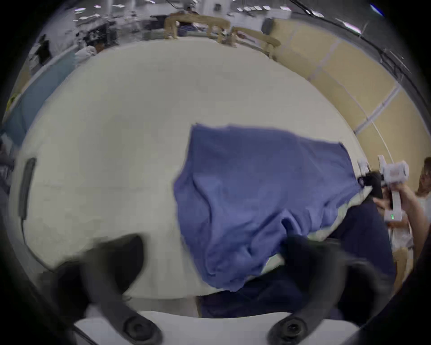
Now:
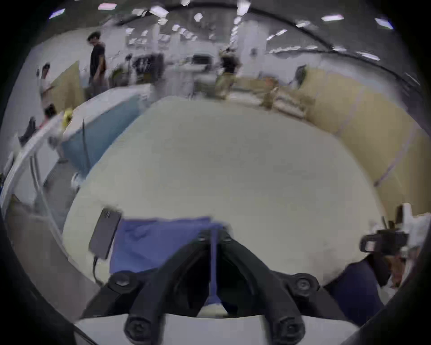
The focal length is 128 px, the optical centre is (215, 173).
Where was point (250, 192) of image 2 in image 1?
[187, 91]
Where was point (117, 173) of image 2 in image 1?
out of view
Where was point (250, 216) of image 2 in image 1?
[183, 118]
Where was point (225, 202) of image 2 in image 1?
[143, 105]
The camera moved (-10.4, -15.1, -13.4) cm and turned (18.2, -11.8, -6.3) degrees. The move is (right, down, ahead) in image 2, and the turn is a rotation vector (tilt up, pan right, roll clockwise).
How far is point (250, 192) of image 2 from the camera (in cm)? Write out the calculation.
Match in image 1: (187, 91)
Lens distortion: too large to triangulate
Depth: about 40.2 cm
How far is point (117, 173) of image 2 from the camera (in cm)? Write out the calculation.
Match in image 1: out of view, so can't triangulate
Depth: about 37.2 cm
